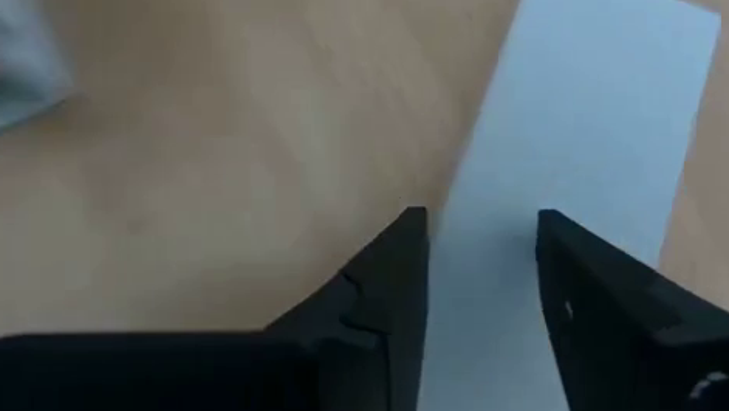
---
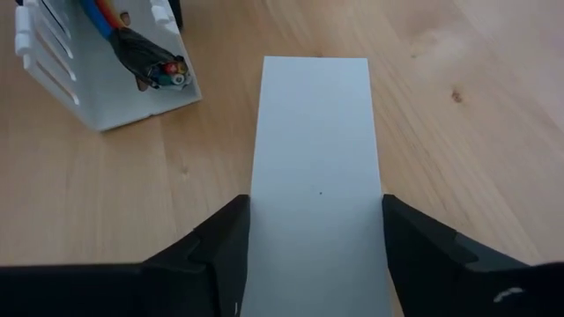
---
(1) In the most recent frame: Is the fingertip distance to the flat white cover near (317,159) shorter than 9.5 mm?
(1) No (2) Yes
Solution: (1) No
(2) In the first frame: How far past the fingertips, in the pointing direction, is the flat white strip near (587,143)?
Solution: 23 mm
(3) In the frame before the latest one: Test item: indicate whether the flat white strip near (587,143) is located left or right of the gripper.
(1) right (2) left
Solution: (1) right
